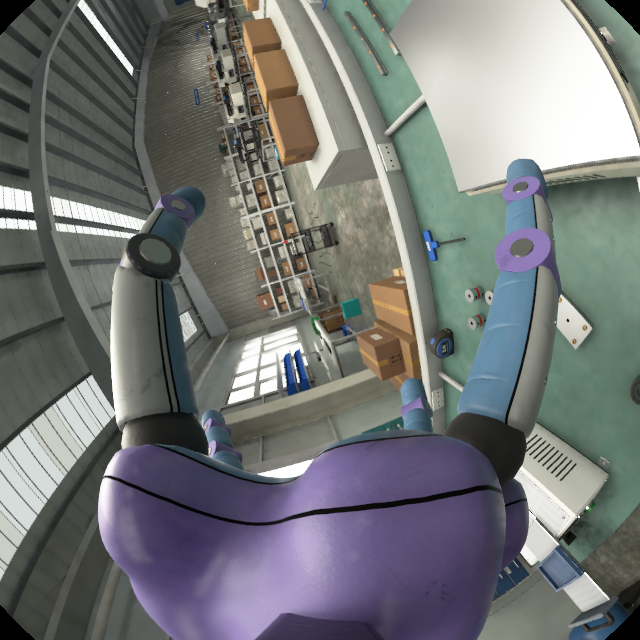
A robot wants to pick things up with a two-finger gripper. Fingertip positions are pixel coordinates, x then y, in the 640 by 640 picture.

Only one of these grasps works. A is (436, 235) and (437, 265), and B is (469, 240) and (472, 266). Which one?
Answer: A

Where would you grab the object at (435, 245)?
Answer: [[438, 233], [440, 255]]

